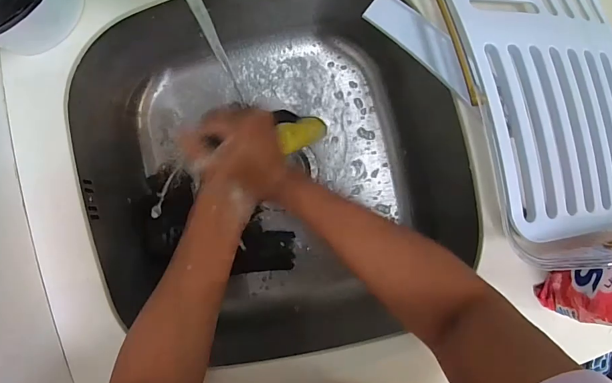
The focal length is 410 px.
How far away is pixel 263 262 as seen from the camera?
0.559m

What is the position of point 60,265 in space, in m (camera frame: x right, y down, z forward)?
(-0.244, 0.066, 0.355)

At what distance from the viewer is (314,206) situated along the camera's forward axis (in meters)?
0.370

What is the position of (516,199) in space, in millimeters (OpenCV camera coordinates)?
(192, -5, 341)

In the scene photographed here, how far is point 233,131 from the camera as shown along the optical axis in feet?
1.163

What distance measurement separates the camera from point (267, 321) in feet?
1.814

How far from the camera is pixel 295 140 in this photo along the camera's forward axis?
48.5cm

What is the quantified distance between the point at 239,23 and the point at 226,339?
0.458 metres

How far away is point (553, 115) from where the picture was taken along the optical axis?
349 mm

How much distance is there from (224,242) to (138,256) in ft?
0.547

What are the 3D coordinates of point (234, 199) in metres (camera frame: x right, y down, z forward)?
(-0.067, 0.008, 0.386)

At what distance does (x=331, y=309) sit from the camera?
548mm

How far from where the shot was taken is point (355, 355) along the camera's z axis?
1.293ft

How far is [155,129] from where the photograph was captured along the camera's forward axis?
1.780 ft

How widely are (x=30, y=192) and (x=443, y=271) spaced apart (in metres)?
0.401
